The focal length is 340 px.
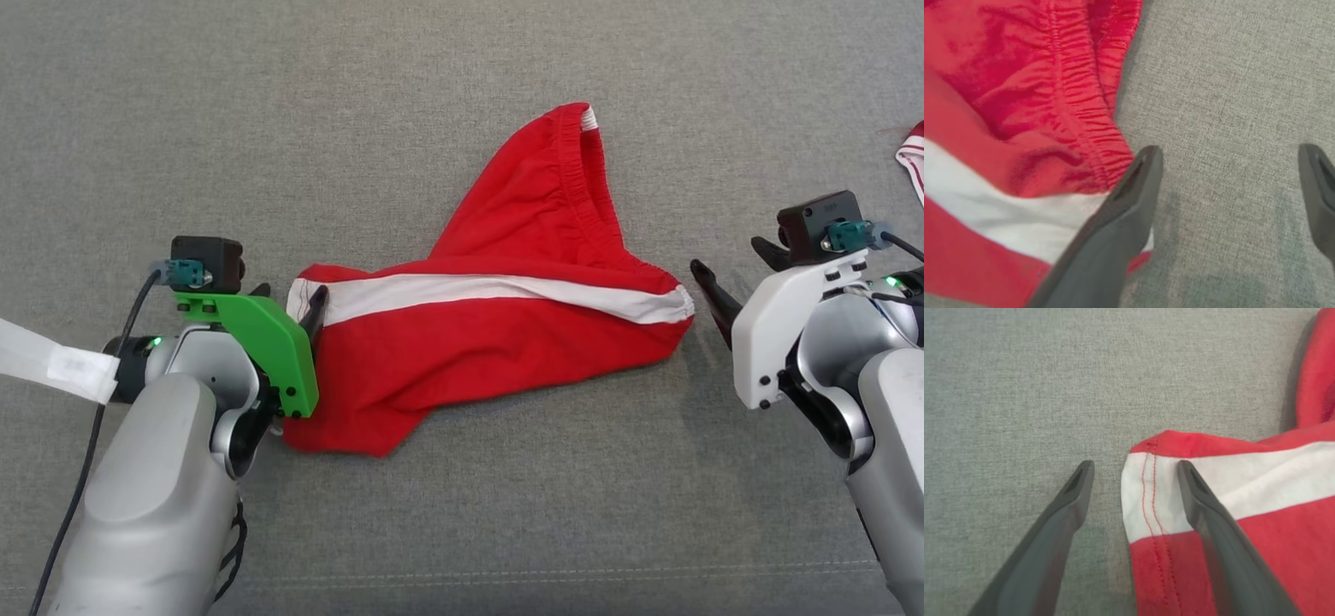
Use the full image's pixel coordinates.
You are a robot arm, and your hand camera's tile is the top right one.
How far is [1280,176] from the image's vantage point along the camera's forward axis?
142 mm

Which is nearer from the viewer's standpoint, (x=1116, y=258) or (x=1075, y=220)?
(x=1116, y=258)

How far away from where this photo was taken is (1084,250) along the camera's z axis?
0.074 metres

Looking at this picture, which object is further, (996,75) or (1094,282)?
(996,75)

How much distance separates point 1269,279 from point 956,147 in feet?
0.391

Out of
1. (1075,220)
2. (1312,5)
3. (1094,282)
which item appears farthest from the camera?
(1312,5)

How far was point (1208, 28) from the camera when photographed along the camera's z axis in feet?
0.558

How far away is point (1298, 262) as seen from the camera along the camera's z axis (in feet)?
0.435

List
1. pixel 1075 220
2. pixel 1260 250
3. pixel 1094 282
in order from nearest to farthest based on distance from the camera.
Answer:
pixel 1094 282 < pixel 1075 220 < pixel 1260 250

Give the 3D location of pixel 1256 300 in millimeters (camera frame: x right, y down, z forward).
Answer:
(50, 59, 133)

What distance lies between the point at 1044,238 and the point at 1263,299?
0.286 feet

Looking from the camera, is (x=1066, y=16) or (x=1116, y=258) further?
(x=1066, y=16)

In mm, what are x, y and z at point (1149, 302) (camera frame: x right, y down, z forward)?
(8, 60, 143)

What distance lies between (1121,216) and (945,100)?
0.072m

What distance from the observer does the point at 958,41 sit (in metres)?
0.154

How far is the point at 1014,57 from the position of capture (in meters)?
0.154

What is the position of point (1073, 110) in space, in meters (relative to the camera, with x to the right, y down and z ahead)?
(-0.022, -0.018, 0.146)

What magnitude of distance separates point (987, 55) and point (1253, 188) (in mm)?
124

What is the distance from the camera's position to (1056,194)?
0.104 metres

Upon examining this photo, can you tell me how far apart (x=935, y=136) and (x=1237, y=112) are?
0.371 feet

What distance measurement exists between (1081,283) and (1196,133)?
0.331 ft

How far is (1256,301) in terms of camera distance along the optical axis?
133 millimetres

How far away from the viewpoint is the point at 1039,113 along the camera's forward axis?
149 millimetres
